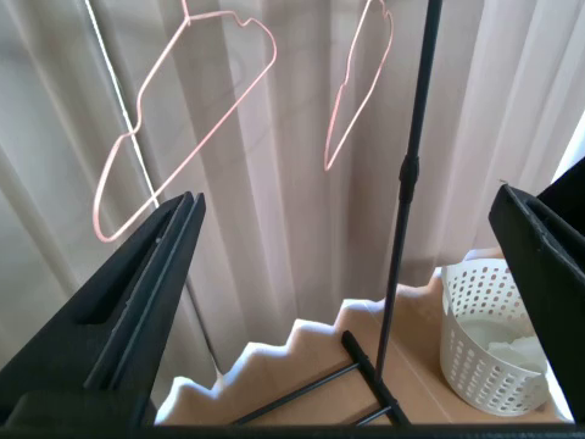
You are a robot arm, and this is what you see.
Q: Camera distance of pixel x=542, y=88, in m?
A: 1.10 m.
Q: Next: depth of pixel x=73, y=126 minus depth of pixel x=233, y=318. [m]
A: -0.47 m.
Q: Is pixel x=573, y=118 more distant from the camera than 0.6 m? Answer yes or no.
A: Yes.
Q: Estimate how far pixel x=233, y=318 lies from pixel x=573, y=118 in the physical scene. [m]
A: 1.28 m.
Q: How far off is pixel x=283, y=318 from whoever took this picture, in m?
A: 1.23 m.
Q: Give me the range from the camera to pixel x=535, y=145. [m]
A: 1.27 m.
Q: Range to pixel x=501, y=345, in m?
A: 1.25 m.
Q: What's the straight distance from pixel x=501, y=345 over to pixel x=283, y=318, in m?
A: 0.71 m.
